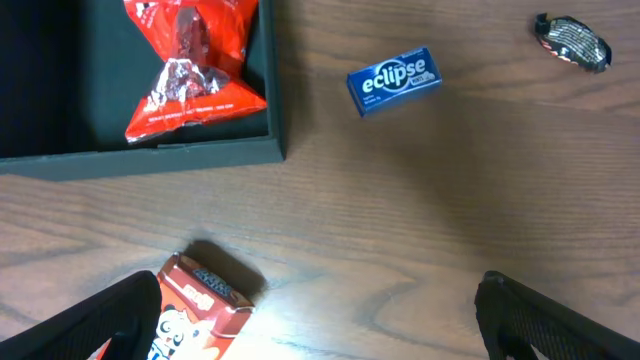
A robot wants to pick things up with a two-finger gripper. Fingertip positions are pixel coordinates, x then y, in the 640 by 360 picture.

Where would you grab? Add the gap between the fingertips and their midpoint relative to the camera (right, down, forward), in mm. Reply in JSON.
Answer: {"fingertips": [[378, 60], [403, 114]], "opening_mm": 57, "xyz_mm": [69, -85, 302]}

